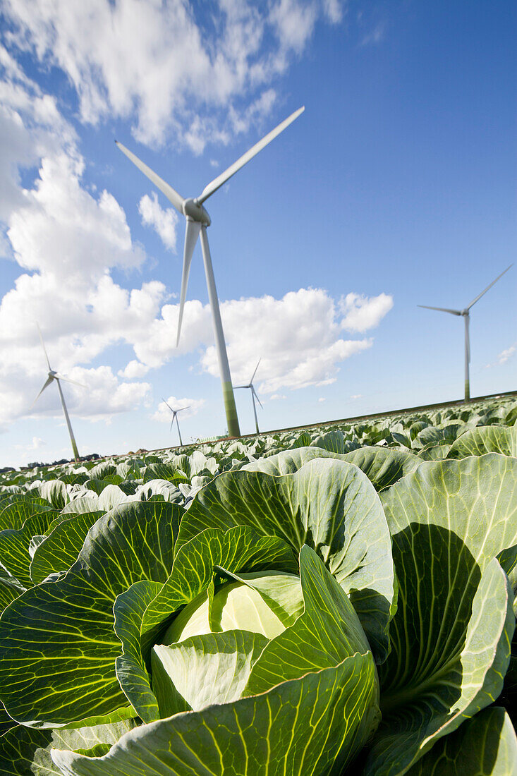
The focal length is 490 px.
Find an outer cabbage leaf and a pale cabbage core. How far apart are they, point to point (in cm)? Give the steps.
Outer cabbage leaf: at (314, 523), depth ≈ 56.7 cm
Pale cabbage core: at (243, 608), depth ≈ 54.2 cm
Difference in the image plane ≈ 12.0 cm
Depth difference = 56.7 − 54.2 = 2.5 cm
Straight-line distance = √(difference in the image plane² + depth difference²) = √(12.0² + 2.5²) = 12.3 cm
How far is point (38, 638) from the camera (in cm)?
54.8
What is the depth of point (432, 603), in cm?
53.7
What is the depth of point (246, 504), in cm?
56.9
